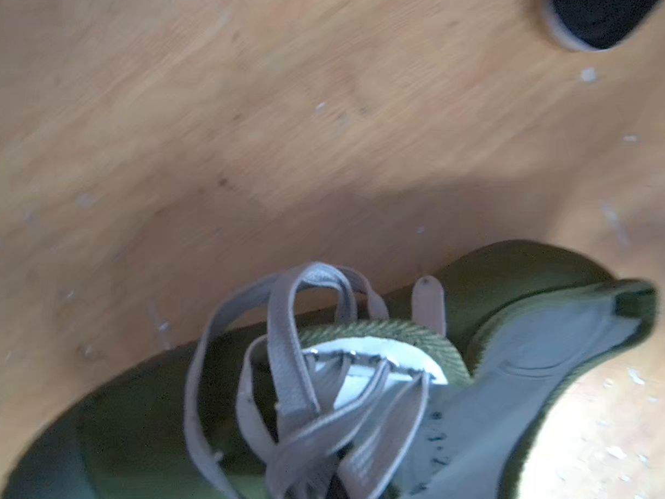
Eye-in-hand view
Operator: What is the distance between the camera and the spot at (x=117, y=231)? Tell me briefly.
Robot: Roughly 209mm from the viewpoint.
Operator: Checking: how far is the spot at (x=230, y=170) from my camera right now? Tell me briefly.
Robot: It's about 214mm away.
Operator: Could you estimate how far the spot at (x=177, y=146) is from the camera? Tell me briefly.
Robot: I'd estimate 214mm.
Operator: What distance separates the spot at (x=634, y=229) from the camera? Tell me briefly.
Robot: Somewhere near 222mm.
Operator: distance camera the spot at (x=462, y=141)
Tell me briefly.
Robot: 221mm.
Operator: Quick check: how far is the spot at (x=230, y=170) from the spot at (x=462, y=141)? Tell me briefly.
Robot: I get 137mm.
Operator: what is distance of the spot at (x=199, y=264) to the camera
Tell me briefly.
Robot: It's 210mm away.
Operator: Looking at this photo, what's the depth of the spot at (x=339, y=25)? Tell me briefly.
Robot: Somewhere near 222mm.
